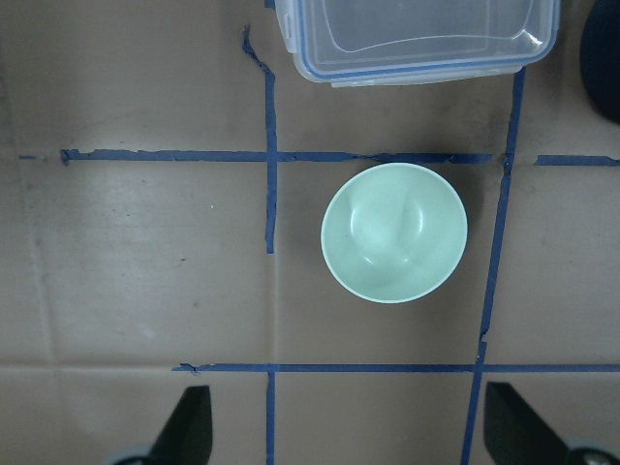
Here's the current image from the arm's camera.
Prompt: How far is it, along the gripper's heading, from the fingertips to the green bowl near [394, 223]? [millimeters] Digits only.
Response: 308

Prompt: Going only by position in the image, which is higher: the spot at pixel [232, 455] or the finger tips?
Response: the finger tips

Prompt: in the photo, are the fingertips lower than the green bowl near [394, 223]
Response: yes

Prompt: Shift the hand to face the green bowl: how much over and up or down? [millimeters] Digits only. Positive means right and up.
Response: [72, 39]

